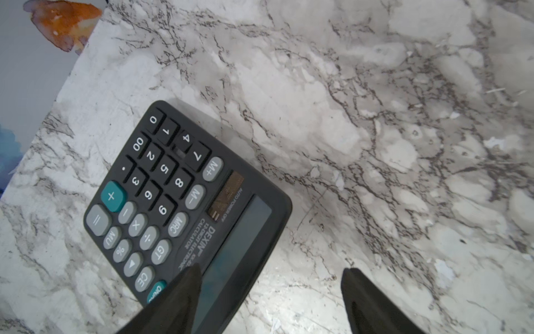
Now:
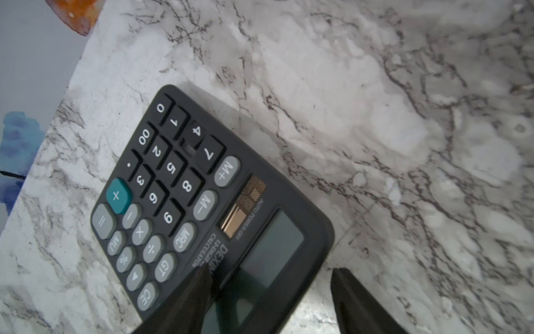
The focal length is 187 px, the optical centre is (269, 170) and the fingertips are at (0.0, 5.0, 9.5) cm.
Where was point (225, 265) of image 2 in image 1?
[213, 242]
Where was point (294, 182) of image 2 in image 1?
[266, 176]
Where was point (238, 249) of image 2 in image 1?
[223, 228]
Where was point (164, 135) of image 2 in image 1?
[157, 142]
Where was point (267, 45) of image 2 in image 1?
[242, 70]
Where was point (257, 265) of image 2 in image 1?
[239, 238]
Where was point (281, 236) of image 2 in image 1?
[256, 214]
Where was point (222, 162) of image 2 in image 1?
[208, 162]
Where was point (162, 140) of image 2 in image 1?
[155, 147]
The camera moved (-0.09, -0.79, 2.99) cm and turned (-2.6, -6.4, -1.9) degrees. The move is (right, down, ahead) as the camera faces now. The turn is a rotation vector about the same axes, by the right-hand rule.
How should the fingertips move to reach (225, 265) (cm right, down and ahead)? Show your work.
In image 1: (213, 242)
Lens distortion: small
With the camera's turn undone = (213, 242) rotated by (2.6, 6.4, 1.9) degrees = (234, 229)
Shift in y = 229 - 265 = -36 px
Pixels from centre = 229 - 170 = 59 px
Depth = (focal length * move down - pixels from centre * move ahead) / shift = (187 * (-0.79) - 59 * 2.99) / (-36) = (-147.73 - 176.41) / (-36) = -324.14 / (-36) = 9.0 cm
Right of the camera ~ -2.1 cm
Down from the camera ~ 4.3 cm
From the fingertips = (right, down, depth) - fingertips = (-2.1, 4.3, 9.0) - (0.0, 5.0, 9.5) = (-2.1, -0.7, -0.5) cm
If I closed now, would that point be between the fingertips? maybe
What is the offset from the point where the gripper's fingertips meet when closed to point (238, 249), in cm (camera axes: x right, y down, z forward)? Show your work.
In image 1: (223, 228)
Lens distortion: small
With the camera's turn undone = (223, 228) rotated by (2.6, 6.4, 1.9) degrees = (243, 217)
Shift in y = 217 - 249 = -32 px
Pixels from centre = 217 - 170 = 47 px
Depth = (focal length * move down - pixels from centre * move ahead) / shift = (187 * (-0.79) - 47 * 2.99) / (-32) = (-147.73 - 140.53) / (-32) = -288.26 / (-32) = 9.0 cm
Right of the camera ~ -1.5 cm
Down from the camera ~ 3.6 cm
From the fingertips = (right, down, depth) - fingertips = (-1.5, 3.6, 9.0) - (0.0, 5.0, 9.5) = (-1.5, -1.4, -0.5) cm
If I closed now, would that point be between the fingertips? maybe
